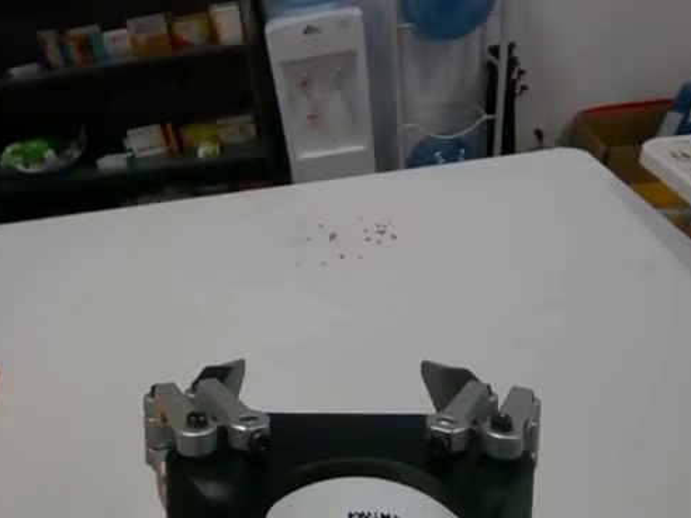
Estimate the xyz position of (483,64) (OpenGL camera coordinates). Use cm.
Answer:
(51.8, 73.8, -178.3)

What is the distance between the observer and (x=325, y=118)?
1.563m

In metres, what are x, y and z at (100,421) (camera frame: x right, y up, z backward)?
(-0.195, -0.129, -0.351)

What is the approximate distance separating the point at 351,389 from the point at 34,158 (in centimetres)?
186.8

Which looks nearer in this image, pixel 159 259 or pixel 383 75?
pixel 159 259

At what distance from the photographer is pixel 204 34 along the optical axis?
5.343 ft

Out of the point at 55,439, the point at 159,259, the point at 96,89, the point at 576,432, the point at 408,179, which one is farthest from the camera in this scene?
the point at 96,89

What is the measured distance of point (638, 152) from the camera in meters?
1.620

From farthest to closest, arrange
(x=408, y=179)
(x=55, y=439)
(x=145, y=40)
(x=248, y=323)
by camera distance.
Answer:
(x=145, y=40), (x=408, y=179), (x=248, y=323), (x=55, y=439)

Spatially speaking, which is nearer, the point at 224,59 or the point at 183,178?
the point at 224,59

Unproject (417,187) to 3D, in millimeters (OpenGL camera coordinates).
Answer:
(91, 91, -599)

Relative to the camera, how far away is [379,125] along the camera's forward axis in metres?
1.904

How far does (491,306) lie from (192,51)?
1464 millimetres

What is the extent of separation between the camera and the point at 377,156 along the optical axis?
1.978 metres

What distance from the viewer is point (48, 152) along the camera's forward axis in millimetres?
1666

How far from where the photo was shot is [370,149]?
161.2 centimetres

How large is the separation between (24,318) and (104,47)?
1.556m

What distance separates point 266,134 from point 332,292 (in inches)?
52.64

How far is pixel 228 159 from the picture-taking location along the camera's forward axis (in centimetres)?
167.4

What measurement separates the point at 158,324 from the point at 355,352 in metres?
0.200

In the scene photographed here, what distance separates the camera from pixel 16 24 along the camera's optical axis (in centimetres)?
168.3

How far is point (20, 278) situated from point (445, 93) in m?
1.704
